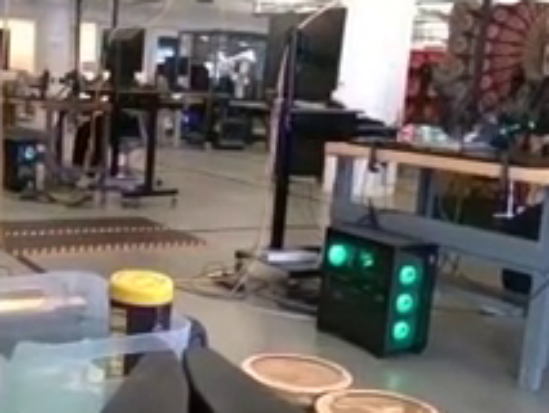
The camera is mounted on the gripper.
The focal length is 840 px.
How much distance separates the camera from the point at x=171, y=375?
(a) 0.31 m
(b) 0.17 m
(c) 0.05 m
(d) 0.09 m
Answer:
d
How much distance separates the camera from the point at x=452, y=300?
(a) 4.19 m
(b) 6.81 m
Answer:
a
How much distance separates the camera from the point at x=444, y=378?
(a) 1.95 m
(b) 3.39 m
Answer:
b
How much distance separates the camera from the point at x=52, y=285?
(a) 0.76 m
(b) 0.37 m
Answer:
a
